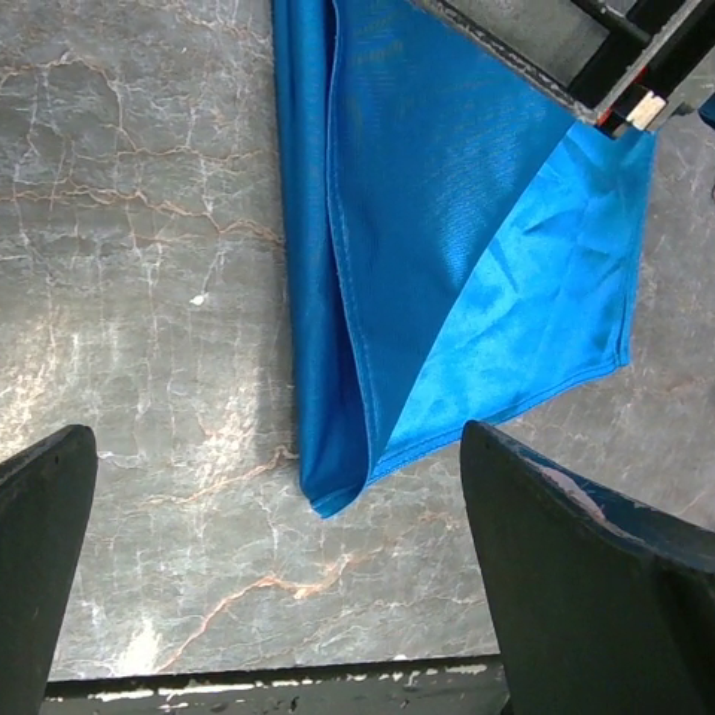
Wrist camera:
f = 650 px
[request] How far do the arm's fingertips sit from the cloth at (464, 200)?
(A) 17 cm (B) 9 cm
[reply] (A) 17 cm
